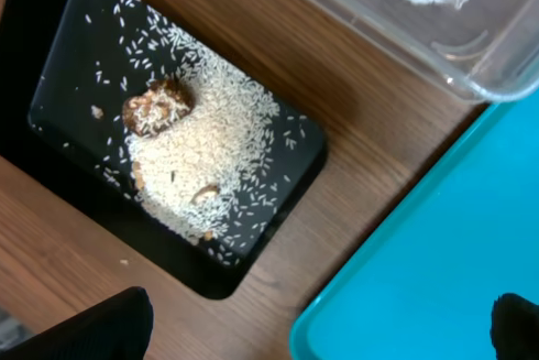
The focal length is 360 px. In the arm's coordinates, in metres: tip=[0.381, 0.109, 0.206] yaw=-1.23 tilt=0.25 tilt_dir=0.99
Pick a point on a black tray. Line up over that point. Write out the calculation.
Black tray: at (40, 87)
Spot straight below the gripper: (360, 156)
Error right in the image ≈ -0.300 m
Error up in the image ≈ 0.053 m
Image right, in the arm's axes = (cos(yaw), sin(yaw)) = (cos(-1.23), sin(-1.23)) = (0.334, -0.942)
Image up, in the arm's axes = (-sin(yaw), cos(yaw)) = (0.942, 0.334)
Move = error right · image right + error up · image up = -0.300 · (0.334, -0.942) + 0.053 · (0.942, 0.334) = (-0.050, 0.300) m
New position = tip + move = (0.381, 0.109) + (-0.050, 0.300) = (0.331, 0.409) m
Length of the move = √((-0.050)² + 0.300²) = 0.304 m
Already lined up (within 0.02 m)? 0.304 ≥ 0.02, so no
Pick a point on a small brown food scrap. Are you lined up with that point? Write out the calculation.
Small brown food scrap: at (154, 109)
Spot straight below the gripper: (360, 156)
Error right in the image ≈ -0.167 m
Error up in the image ≈ 0.037 m
Image right, in the arm's axes = (cos(yaw), sin(yaw)) = (cos(-1.23), sin(-1.23)) = (0.334, -0.942)
Image up, in the arm's axes = (-sin(yaw), cos(yaw)) = (0.942, 0.334)
Move = error right · image right + error up · image up = -0.167 · (0.334, -0.942) + 0.037 · (0.942, 0.334) = (-0.021, 0.170) m
New position = tip + move = (0.381, 0.109) + (-0.021, 0.170) = (0.360, 0.279) m
Length of the move = √((-0.021)² + 0.170²) = 0.171 m
Lined up (within 0.02 m)? 0.171 ≥ 0.02, so no
